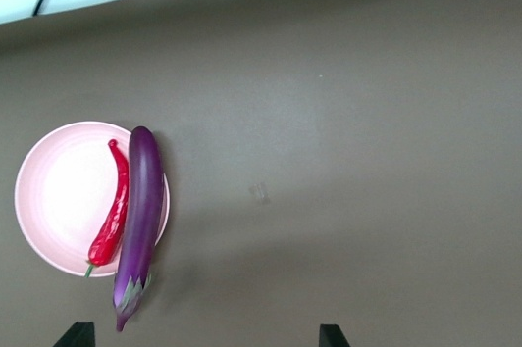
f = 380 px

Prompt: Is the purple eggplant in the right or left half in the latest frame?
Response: left

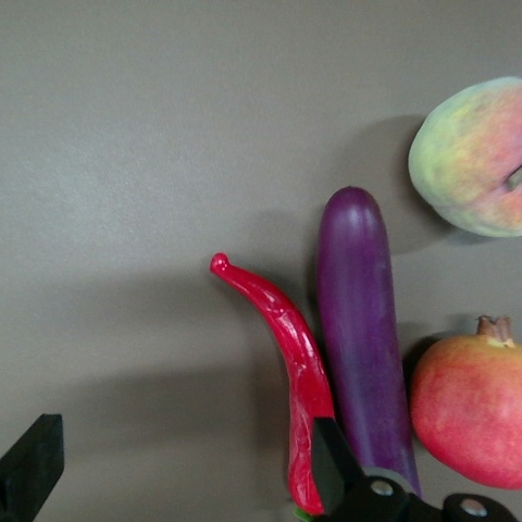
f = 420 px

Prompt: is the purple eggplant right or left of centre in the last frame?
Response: right

